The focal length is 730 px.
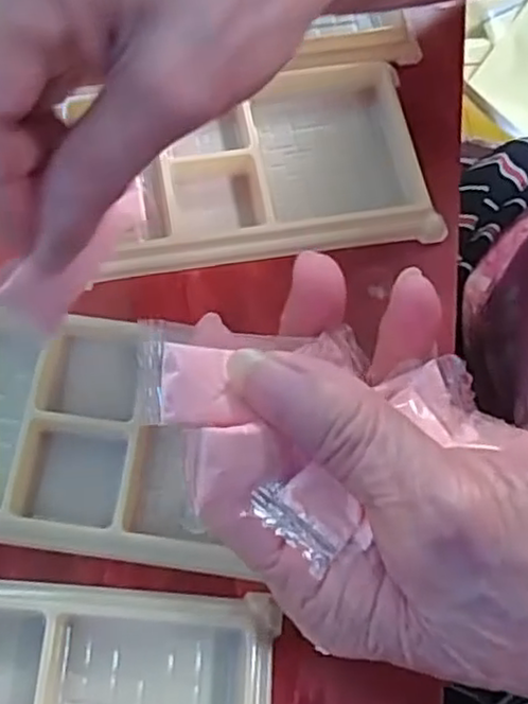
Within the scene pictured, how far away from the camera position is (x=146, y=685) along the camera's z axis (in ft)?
0.691

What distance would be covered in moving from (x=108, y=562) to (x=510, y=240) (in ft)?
0.980

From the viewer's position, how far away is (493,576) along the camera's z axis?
0.144 metres

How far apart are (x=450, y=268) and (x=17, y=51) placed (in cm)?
16.6

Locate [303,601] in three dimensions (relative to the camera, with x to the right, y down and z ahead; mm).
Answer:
(8, 57, 169)

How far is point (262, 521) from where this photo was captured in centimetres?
16.9

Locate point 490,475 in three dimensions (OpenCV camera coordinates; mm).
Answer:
(45, 25, 153)

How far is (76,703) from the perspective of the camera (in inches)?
8.19

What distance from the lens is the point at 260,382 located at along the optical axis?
171mm

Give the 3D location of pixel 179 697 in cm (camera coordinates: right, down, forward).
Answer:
(-2.5, 9.8, 21.1)

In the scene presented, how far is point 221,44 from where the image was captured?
0.173 metres

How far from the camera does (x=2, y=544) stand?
0.221 m

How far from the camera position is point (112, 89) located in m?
0.177

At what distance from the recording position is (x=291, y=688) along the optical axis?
0.215 metres
